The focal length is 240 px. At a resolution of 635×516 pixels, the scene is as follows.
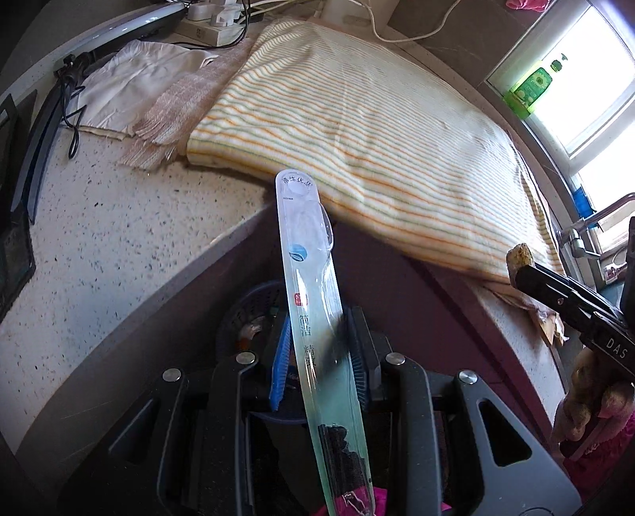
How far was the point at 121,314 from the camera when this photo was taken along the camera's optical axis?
4.26 inches

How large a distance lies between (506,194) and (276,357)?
0.39 metres

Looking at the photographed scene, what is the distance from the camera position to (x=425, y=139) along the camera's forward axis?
251mm

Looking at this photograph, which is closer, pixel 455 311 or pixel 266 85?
pixel 266 85

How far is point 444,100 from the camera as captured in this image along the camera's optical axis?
35.4 cm

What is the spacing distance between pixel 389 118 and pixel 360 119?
0.05 meters

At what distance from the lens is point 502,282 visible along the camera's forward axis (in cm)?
20.7

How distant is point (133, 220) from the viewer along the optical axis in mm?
123

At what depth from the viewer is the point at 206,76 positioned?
18.3 cm

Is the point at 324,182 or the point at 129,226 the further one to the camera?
the point at 324,182

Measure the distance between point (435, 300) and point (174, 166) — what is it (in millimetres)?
296

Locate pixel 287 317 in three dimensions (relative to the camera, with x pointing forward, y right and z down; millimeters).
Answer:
(93, -12, 26)

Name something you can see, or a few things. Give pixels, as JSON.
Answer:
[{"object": "long clear toothbrush package", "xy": [310, 270]}, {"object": "power strip", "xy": [210, 24]}, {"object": "speckled counter", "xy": [99, 246]}, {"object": "dark blue waste basket", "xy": [254, 305]}]

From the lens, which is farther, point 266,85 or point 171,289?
point 266,85

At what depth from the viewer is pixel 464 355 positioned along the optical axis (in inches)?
10.85

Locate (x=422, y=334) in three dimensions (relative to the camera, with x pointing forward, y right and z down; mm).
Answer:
(322, 153, 121)

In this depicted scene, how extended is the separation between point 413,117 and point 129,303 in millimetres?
353

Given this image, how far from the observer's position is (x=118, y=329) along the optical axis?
0.11 m
